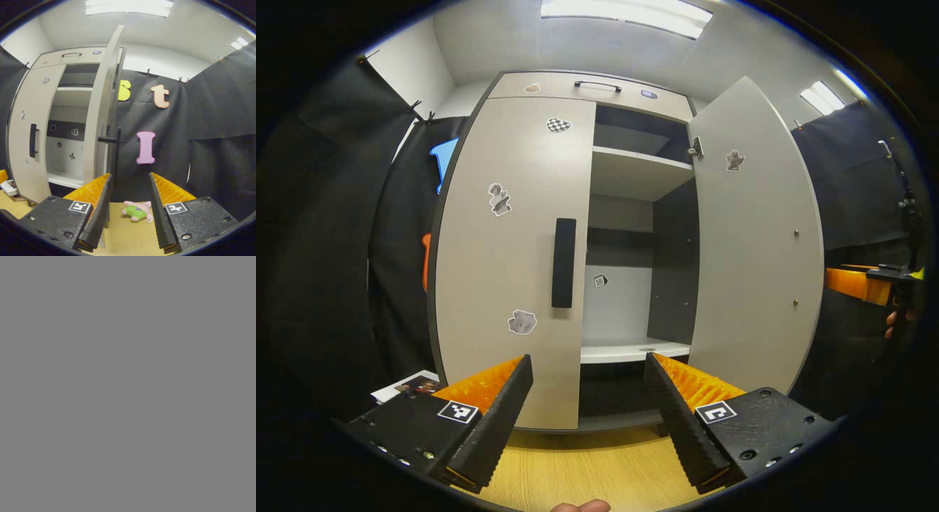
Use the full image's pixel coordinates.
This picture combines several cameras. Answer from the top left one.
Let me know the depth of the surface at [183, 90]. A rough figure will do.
1028 mm.
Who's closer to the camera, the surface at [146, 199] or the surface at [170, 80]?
The surface at [146, 199].
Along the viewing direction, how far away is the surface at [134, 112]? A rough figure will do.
974 mm.
